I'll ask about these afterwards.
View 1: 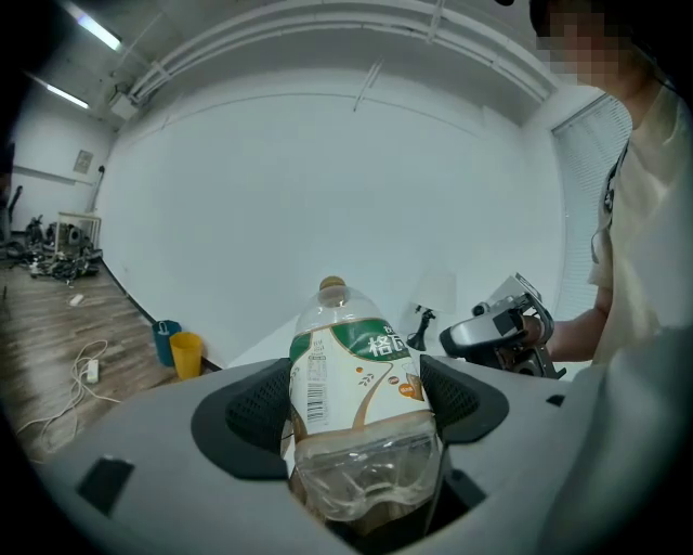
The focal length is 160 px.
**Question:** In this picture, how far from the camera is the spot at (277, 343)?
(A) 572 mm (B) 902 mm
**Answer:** B

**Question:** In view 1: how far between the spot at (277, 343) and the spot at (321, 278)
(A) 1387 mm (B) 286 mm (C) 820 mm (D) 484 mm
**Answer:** D

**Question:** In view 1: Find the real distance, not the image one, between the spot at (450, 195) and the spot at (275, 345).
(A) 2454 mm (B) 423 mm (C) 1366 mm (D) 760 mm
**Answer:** C

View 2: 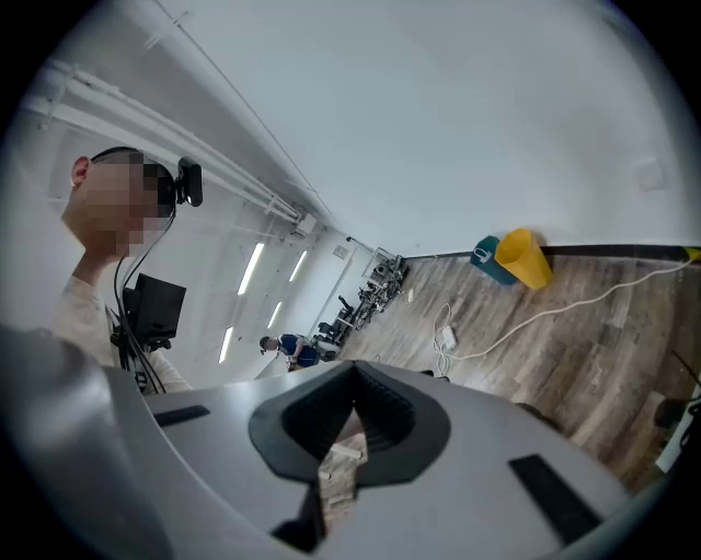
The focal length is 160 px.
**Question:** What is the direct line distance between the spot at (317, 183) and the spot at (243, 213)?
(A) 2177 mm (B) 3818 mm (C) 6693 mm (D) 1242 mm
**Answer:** A

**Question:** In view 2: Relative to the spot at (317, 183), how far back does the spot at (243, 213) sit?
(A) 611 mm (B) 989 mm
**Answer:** B

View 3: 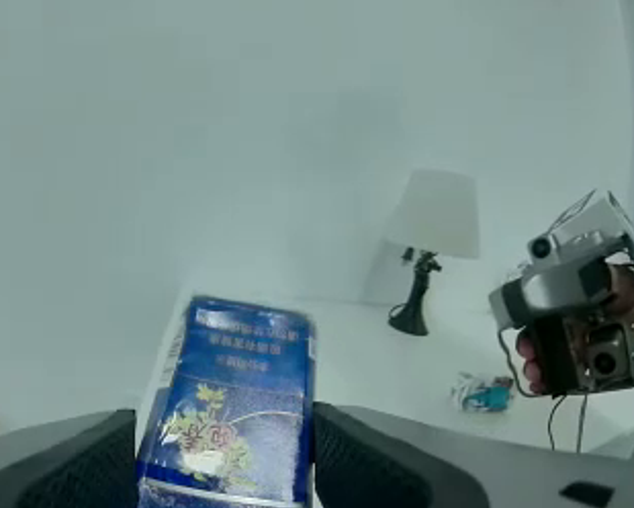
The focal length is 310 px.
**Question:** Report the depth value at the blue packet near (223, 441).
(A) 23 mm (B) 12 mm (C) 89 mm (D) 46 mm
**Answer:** C

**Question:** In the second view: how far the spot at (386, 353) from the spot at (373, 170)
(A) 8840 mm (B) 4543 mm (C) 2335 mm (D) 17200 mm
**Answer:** C

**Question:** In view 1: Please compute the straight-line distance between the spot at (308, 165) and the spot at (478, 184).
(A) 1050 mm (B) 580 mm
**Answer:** A

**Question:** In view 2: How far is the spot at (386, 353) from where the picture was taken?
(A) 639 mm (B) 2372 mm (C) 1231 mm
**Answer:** B

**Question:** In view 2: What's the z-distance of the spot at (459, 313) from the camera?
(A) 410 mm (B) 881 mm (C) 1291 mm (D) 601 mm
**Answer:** C

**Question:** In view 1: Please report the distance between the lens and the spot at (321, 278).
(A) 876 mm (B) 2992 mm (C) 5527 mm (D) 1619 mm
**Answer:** A

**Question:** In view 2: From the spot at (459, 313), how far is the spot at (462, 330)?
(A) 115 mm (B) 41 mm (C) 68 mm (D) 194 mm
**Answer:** D

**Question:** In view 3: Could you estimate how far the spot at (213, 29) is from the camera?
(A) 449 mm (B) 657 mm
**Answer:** B

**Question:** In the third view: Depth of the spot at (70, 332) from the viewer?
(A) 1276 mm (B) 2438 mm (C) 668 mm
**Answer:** C

